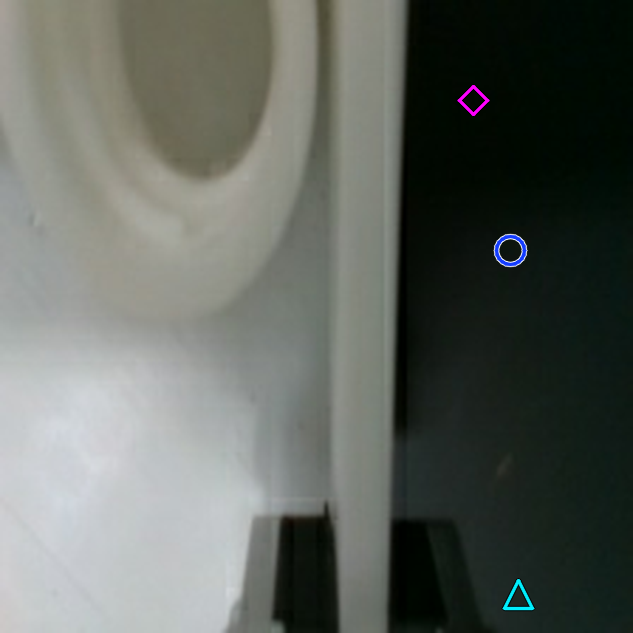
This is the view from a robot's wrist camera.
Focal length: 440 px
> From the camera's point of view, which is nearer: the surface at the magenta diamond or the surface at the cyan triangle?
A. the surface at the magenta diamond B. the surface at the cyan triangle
A.
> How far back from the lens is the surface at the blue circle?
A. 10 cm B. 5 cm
A.
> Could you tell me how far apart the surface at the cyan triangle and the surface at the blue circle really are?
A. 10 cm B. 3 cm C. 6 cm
C.
